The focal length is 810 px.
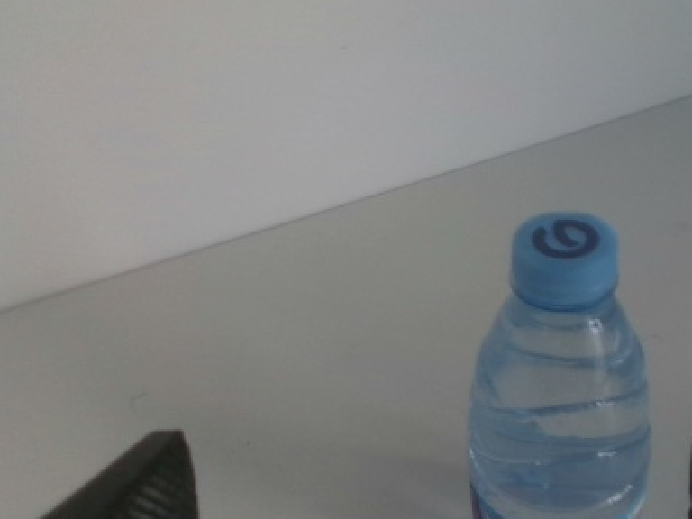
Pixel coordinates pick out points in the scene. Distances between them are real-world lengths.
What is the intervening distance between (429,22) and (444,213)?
128mm

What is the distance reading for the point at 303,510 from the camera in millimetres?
381

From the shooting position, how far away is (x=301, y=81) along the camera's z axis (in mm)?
527

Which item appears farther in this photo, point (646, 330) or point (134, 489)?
point (646, 330)

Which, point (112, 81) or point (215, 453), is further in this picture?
point (112, 81)

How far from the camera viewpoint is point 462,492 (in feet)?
1.227

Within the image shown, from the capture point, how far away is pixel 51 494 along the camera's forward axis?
41.5 cm

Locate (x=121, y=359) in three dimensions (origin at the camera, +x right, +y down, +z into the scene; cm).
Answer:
(-13.0, 5.8, 49.0)

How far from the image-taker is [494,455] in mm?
277

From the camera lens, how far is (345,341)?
472 mm

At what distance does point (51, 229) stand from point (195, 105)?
0.392ft

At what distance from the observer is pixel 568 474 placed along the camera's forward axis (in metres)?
0.267

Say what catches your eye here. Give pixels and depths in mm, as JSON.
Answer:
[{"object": "bottle", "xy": [557, 417], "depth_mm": 256}]

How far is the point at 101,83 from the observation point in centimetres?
48.9

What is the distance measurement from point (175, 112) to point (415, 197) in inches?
6.97

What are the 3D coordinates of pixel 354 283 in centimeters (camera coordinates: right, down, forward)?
(0.5, 1.5, 51.6)

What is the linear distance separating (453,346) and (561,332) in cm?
21.1

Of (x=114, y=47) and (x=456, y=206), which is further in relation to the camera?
(x=456, y=206)
